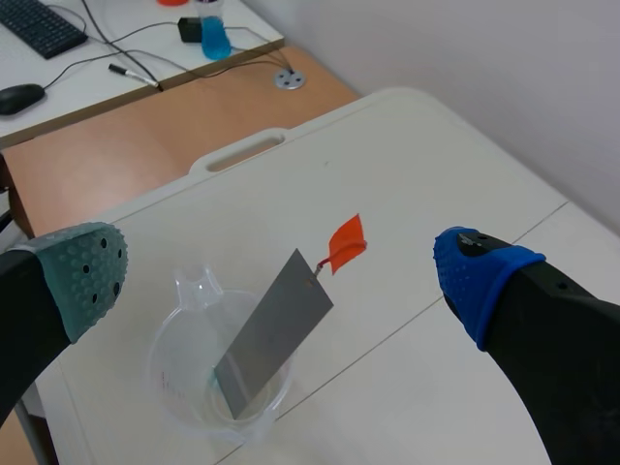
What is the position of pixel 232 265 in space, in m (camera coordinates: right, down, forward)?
(-0.083, 0.036, 0.380)

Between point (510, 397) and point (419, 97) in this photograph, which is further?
point (419, 97)

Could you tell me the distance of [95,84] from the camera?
82.5 centimetres

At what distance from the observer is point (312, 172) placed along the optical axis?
17.65 inches

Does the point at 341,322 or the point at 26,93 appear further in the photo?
the point at 26,93

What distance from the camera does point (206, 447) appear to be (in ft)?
0.963

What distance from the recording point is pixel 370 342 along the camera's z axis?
0.345 meters

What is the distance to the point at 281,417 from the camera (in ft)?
1.009

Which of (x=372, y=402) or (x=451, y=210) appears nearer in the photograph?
(x=372, y=402)

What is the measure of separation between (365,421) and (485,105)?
52.9 cm

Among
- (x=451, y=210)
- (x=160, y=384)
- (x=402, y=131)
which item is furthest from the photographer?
(x=402, y=131)

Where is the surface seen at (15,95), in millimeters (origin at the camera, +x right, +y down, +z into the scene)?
(-614, -276, 766)

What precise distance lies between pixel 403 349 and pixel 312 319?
0.158 metres

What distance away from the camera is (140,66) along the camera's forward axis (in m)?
0.863

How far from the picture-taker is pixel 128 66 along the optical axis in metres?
0.862

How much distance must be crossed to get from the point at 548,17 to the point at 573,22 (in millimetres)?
32

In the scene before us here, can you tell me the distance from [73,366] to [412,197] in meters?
0.372

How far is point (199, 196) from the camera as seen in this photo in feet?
1.381

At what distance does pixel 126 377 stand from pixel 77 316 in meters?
0.268

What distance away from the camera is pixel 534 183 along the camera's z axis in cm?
45.6

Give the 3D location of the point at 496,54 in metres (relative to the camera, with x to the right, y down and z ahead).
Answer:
(0.269, -0.260, 0.556)

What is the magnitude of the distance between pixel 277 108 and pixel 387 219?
50.7 centimetres

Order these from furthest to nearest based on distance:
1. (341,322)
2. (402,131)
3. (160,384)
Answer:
(402,131) > (341,322) > (160,384)
